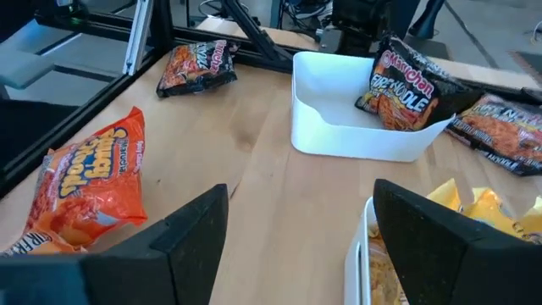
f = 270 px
**Say someone nudges the dark Maruchan noodle packet near (497, 126) straight away from the middle of the picture. Would it slide left or right?**
right

**A person stands across from the camera looking straight at it. To that person, is the dark Maruchan noodle packet near (497, 126) on the left or right side of the black Maruchan noodle packet near (198, 71)?**
left

